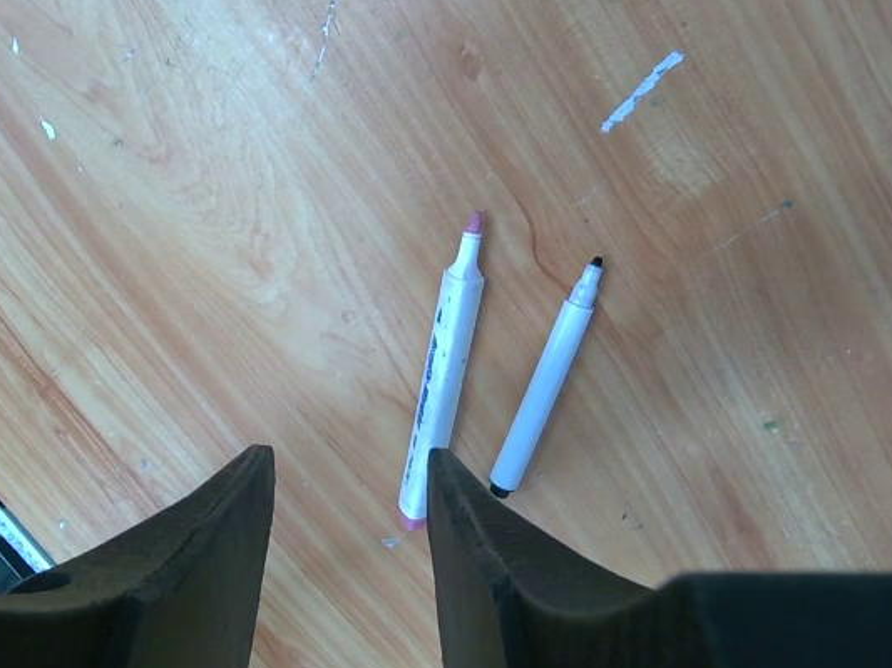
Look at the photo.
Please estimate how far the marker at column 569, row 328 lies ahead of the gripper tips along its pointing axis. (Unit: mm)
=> 57 millimetres in the pointing direction.
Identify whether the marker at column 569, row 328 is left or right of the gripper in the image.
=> Right!
